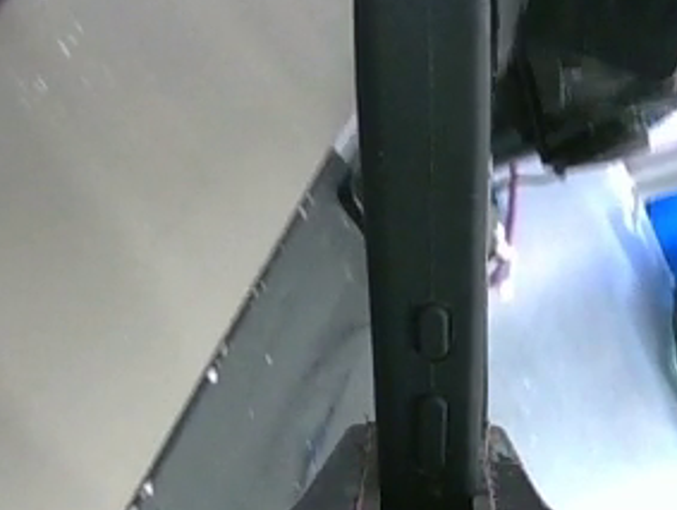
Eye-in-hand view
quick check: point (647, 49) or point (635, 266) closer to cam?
point (647, 49)
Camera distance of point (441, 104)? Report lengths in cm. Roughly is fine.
9 cm
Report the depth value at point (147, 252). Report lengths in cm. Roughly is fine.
34 cm
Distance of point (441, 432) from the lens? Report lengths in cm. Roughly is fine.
10 cm
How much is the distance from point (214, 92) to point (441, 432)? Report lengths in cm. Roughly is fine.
31 cm
